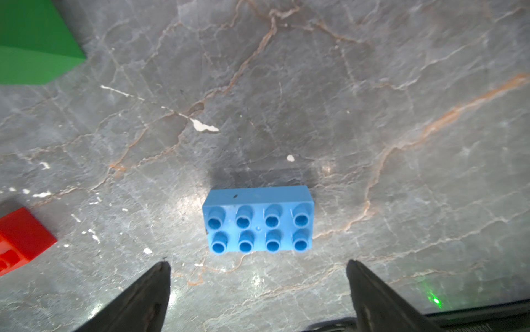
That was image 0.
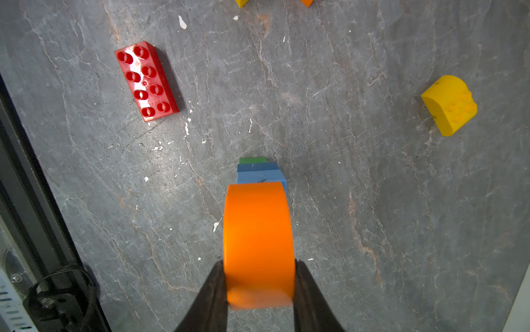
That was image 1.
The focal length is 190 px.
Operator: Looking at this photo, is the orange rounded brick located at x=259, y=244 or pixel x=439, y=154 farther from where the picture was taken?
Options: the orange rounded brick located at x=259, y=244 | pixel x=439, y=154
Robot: pixel x=439, y=154
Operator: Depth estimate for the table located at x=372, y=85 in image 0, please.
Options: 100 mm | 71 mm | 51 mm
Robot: 100 mm
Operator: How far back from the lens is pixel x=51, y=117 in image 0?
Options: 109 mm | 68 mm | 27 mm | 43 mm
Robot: 109 mm
